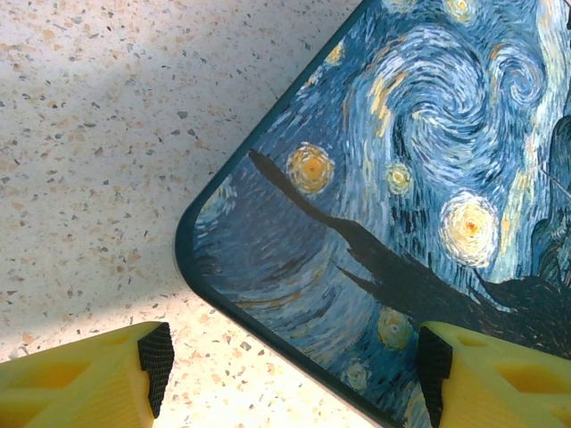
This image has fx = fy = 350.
Point column 347, row 258 lies at roughly 95mm from the camera.
Point column 221, row 326 appears at a camera distance of 147mm.
As far as I can tell, point column 83, row 284 is 132mm from the camera.
For point column 453, row 187 versus point column 99, row 160, the deeper object is point column 99, row 160.
Along the camera's viewing axis, point column 355, row 258 is 96mm out.
The distance between the lens and point column 424, row 335 is 87mm.
Measured point to point, point column 221, row 326 and point column 99, row 160 are 85mm apart.
